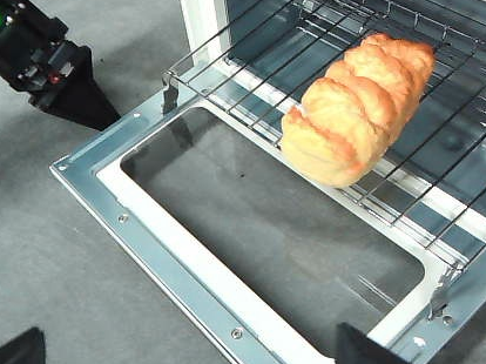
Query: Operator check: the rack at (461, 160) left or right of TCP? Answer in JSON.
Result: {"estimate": "right"}
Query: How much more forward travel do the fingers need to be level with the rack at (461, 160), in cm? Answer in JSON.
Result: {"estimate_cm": 26.9}
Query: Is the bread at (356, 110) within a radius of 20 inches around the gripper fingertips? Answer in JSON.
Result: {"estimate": true}
